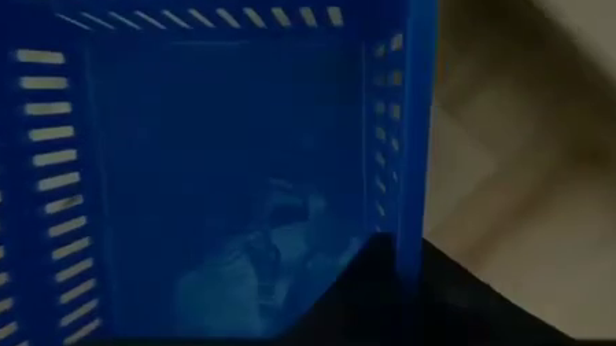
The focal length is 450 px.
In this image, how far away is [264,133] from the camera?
0.467ft

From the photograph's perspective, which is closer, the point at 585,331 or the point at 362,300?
the point at 362,300

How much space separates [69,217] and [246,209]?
5.6cm

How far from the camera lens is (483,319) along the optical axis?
62 mm

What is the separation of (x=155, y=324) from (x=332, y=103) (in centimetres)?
10.0

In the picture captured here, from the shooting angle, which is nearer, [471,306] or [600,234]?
[471,306]

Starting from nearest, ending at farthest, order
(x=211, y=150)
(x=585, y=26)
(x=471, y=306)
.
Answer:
(x=471, y=306), (x=585, y=26), (x=211, y=150)

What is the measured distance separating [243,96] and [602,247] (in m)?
0.122

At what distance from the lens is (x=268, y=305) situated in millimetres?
154

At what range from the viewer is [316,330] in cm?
6.1

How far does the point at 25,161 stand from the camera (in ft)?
0.451

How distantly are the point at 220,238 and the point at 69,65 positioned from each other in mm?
70

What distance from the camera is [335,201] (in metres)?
0.143

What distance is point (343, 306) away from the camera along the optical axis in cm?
6.8

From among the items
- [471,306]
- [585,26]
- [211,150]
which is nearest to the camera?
[471,306]

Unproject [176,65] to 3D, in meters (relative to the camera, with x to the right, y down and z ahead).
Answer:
(-0.040, -0.033, 0.143)

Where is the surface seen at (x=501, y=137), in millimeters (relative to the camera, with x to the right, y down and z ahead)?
(57, -10, 126)

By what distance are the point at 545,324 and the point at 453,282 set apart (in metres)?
0.018

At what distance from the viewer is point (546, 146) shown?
12.5 cm

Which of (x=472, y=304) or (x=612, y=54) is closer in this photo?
(x=472, y=304)

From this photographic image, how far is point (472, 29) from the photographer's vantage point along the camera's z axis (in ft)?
0.400

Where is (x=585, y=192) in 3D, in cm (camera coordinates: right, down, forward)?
(8.4, 0.6, 12.6)

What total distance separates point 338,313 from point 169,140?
0.328ft
